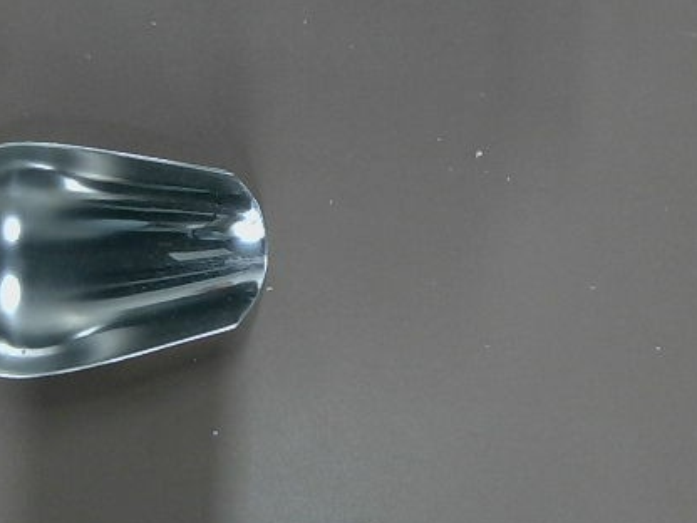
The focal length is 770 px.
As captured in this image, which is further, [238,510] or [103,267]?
[238,510]

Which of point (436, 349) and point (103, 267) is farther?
point (436, 349)

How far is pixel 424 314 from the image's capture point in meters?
0.36

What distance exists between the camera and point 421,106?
1.163ft

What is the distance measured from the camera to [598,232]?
0.36 meters

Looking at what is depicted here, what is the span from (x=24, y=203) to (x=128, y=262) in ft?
0.17

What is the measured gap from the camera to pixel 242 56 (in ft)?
1.15

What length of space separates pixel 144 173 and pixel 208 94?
1.90 inches

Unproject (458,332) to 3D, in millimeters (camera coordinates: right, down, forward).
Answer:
(51, 33, 363)

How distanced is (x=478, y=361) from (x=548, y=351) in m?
0.03

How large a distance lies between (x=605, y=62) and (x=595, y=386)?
149 millimetres

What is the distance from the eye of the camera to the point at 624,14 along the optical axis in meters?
0.35

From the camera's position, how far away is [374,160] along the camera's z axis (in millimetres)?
356

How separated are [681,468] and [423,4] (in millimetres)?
245

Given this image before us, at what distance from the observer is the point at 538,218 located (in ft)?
1.18

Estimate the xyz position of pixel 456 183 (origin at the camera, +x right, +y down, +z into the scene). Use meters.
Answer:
(0.050, -0.036, 0.358)

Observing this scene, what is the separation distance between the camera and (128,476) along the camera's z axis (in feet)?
1.20

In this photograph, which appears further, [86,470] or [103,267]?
[86,470]

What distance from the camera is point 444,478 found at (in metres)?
0.37

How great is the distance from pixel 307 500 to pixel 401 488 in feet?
0.14

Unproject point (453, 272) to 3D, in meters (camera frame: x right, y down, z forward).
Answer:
(0.048, 0.005, 0.361)
